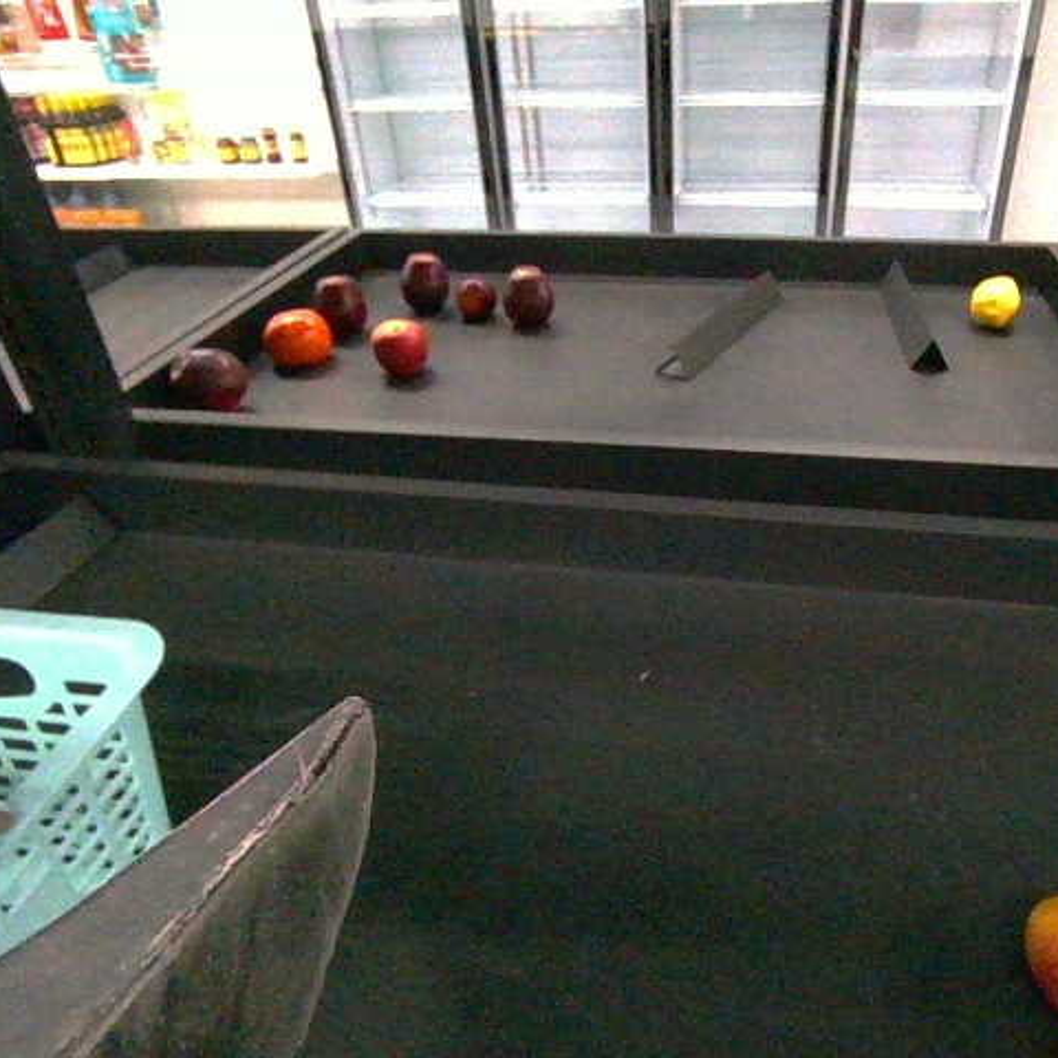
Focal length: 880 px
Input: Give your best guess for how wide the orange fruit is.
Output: The real width of the orange fruit is roughly 0.3 feet.
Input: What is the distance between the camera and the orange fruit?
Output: In camera coordinates, the orange fruit has a depth of 3.9 feet.
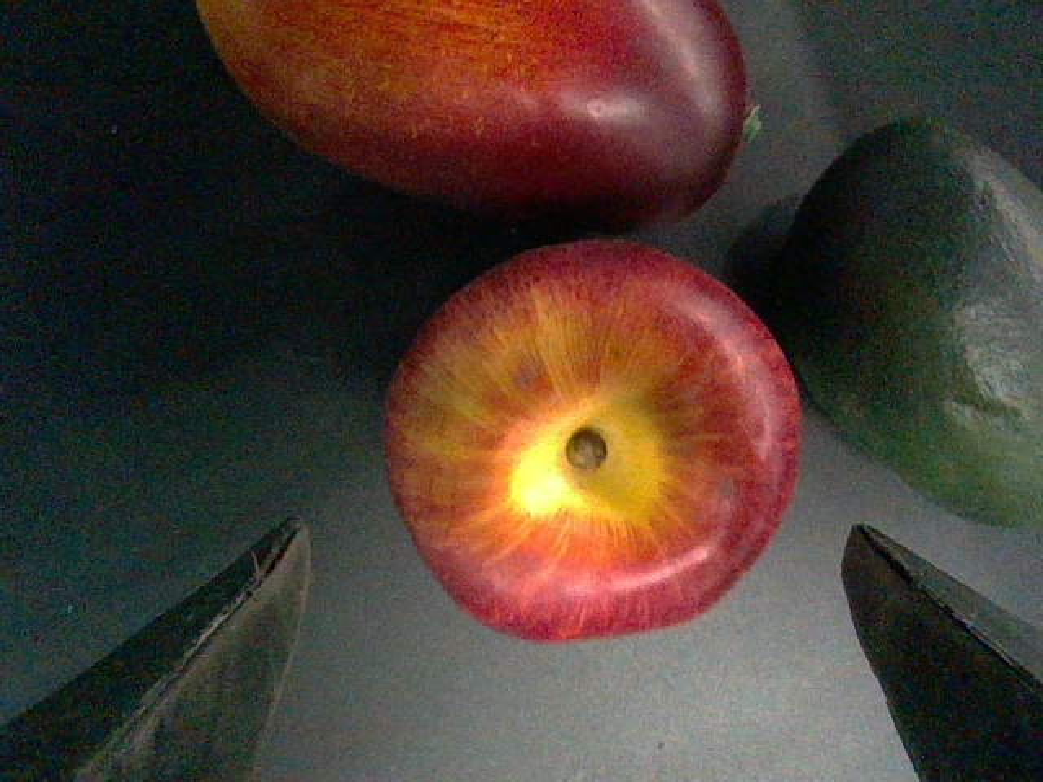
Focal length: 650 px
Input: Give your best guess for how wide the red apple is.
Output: The real width of the red apple is roughly 0.2 feet.
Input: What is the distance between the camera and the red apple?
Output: In camera coordinates, the red apple has a depth of 0.3 feet.
